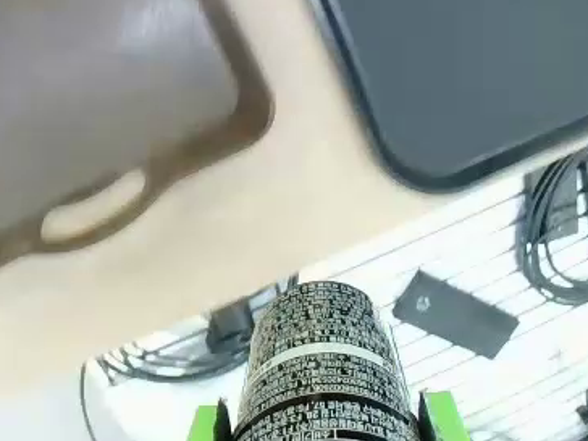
Q: What depth does the camera see the surface at (x=487, y=60) at (cm)? Number only.
A: 40.1
Q: What depth does the camera see the surface at (x=78, y=155) at (cm)? Number only.
A: 38.3
Q: What depth does the camera see the surface at (x=436, y=252) at (cm)? Number only.
A: 63.0
Q: What depth does the camera see the surface at (x=288, y=152) at (cm)? Number only.
A: 40.8
Q: What depth does the camera see the surface at (x=176, y=217) at (cm)? Number only.
A: 41.7
Q: What depth does the camera see the surface at (x=112, y=346) at (cm)? Number only.
A: 45.0
Q: Estimate depth: the surface at (x=464, y=252). Give it in cm. Number only.
A: 63.4
Q: Straight-line distance, the surface at (x=176, y=217) to the surface at (x=464, y=252) (cm)? Number only.
A: 35.2
